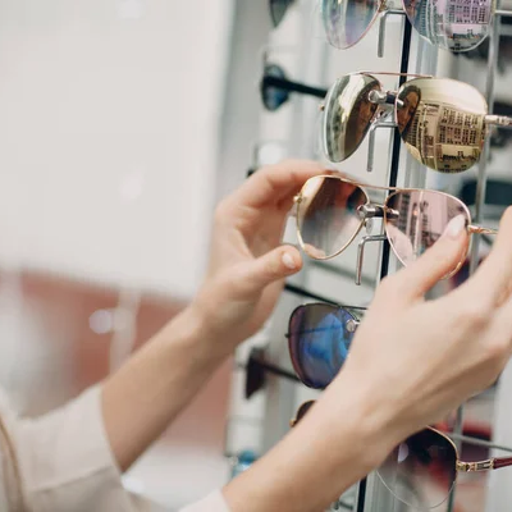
### Determine whether the dark blue lens near (320, 342) is narrower than 1 inch. (yes/no)
No.

### What would you say the width of the mirrored lens near (442, 123) is?
2.2 inches.

### Tell me if the pink tinted lens near (419, 220) would slide into a 1.1 inches opening without touching the sides. (yes/no)
No.

